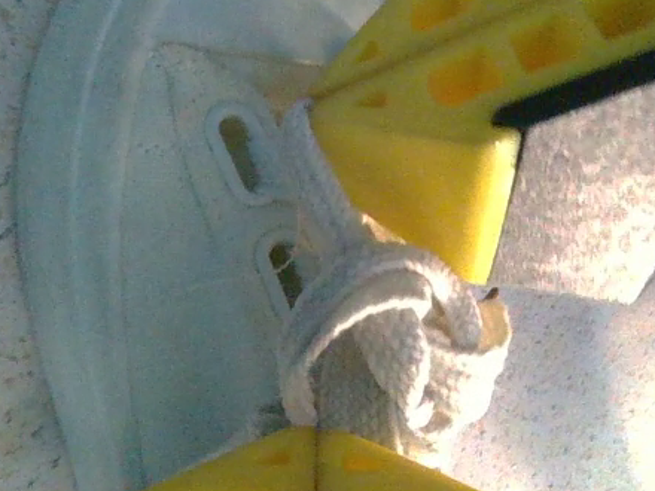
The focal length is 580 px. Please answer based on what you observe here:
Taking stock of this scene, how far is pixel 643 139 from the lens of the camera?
79 mm

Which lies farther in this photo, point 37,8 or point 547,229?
point 37,8

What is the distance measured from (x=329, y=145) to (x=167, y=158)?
41 millimetres

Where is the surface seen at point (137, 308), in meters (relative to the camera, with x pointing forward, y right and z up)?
(0.119, -0.039, -0.013)

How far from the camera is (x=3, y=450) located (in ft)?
0.46

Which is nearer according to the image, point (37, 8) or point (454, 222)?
point (454, 222)

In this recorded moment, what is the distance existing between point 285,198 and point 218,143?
1.9cm

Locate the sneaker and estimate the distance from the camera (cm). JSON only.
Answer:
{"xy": [115, 267], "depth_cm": 11.8}

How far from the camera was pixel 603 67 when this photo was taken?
0.252 ft

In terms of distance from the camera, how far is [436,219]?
0.09m

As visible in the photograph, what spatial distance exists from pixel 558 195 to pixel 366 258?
0.097 feet

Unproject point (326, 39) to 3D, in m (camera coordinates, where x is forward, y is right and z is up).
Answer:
(0.141, 0.000, 0.050)

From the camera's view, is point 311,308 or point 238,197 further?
point 238,197

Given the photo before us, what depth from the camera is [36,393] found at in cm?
14.5

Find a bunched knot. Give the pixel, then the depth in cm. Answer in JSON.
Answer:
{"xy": [383, 341], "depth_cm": 9.1}

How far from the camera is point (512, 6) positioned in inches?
3.57

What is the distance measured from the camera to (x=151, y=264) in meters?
0.12

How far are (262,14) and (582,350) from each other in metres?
0.27

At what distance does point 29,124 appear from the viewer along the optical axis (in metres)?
0.14
